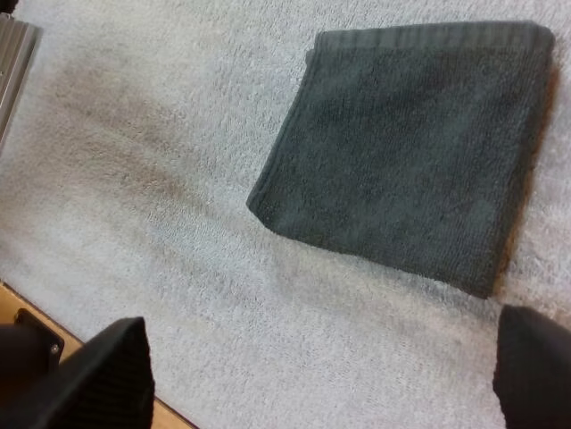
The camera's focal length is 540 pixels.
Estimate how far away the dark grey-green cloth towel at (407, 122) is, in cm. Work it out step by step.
Real size: about 15.4 cm
Edge pixels: (366, 258), (438, 24)
Size in pixels = sqrt((438 - 366)^2 + (258 - 24)^2) = 245 px
Distance from the camera = focal length * real size / size in pixels = 540 * 15.4 / 245 = 33.9 cm
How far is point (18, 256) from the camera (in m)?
0.551
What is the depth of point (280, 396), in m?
0.364
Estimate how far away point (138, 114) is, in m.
0.489
